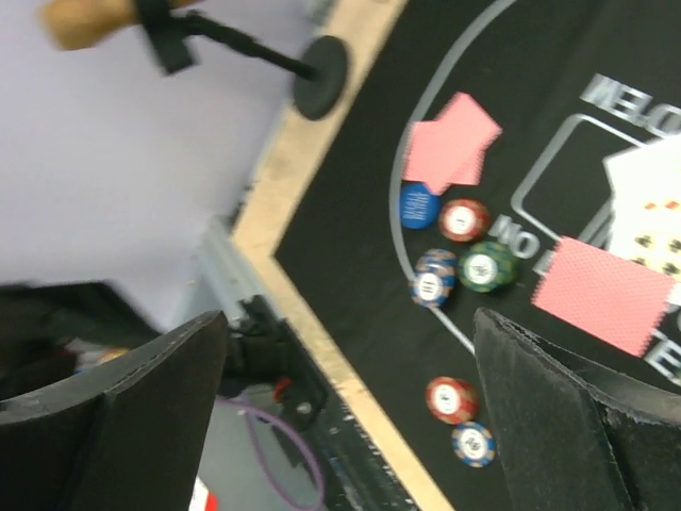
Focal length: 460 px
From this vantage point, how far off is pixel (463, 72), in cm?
46.3

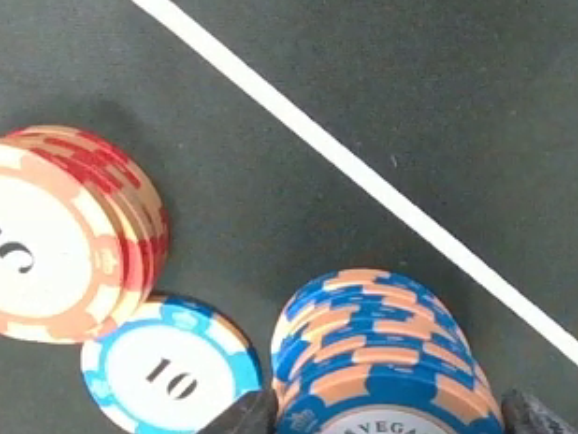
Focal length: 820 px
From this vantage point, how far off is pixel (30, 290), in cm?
15.6

